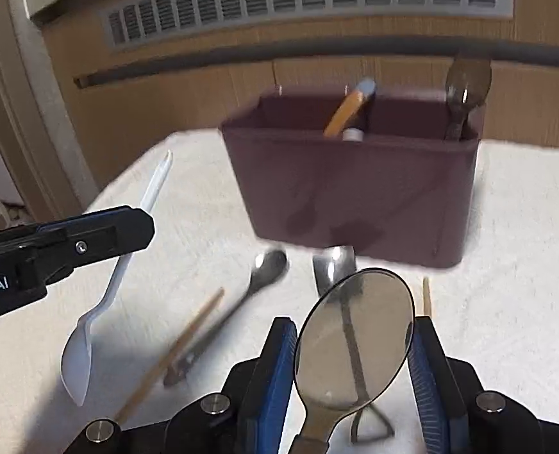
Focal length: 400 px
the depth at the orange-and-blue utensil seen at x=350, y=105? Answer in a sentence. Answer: Seen from the camera, the orange-and-blue utensil seen at x=350, y=105 lies at a depth of 287 millimetres.
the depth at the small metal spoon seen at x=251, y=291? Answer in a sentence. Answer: Seen from the camera, the small metal spoon seen at x=251, y=291 lies at a depth of 297 millimetres.
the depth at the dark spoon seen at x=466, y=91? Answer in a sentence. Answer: Seen from the camera, the dark spoon seen at x=466, y=91 lies at a depth of 243 millimetres.
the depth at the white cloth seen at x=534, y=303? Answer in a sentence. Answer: Seen from the camera, the white cloth seen at x=534, y=303 lies at a depth of 224 millimetres.
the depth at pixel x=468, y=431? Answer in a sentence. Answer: Seen from the camera, pixel x=468, y=431 lies at a depth of 62 millimetres.
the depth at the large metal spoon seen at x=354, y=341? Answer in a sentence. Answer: Seen from the camera, the large metal spoon seen at x=354, y=341 lies at a depth of 125 millimetres.
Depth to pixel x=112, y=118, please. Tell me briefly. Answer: The distance from the camera to pixel x=112, y=118 is 673 millimetres.
